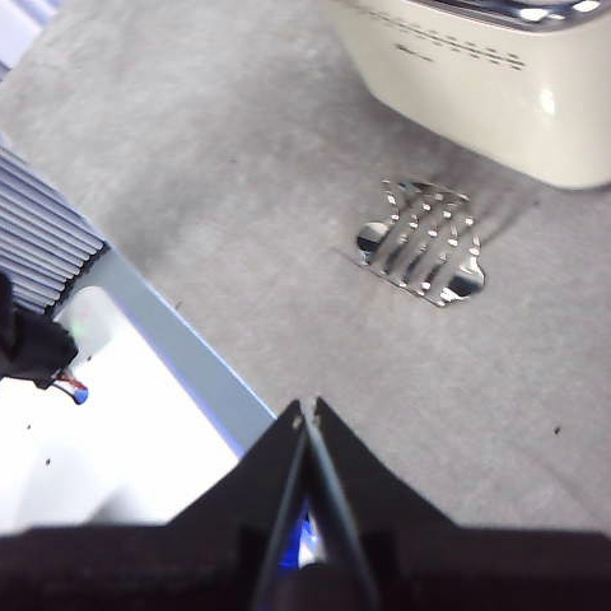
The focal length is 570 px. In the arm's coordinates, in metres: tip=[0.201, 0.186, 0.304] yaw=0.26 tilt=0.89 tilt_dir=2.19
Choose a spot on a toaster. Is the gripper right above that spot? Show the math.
Toaster: at (565, 92)
Where the gripper would land: (487, 534)
Error right in the image ≈ 0.085 m
Error up in the image ≈ 0.209 m
Image right, in the arm's axes = (cos(yaw), sin(yaw)) = (cos(0.26), sin(0.26)) = (0.966, 0.257)
Image up, in the arm's axes = (-sin(yaw), cos(yaw)) = (-0.257, 0.966)
Move = error right × image right + error up × image up = 0.085 × (0.966, 0.257) + 0.209 × (-0.257, 0.966) = (0.028, 0.224) m
Target = tip + move = (0.201, 0.186) + (0.028, 0.224) = (0.229, 0.410) m
Distance to move = √(0.028² + 0.224²) = 0.226 m
Lined up (within 0.02 m)? 0.226 ≥ 0.02, so no
